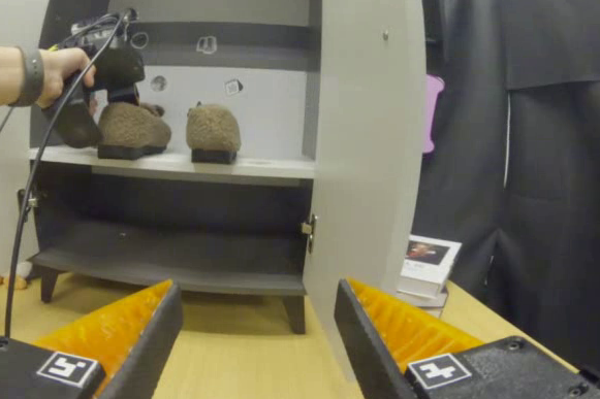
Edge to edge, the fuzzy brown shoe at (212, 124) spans 0.071 m.
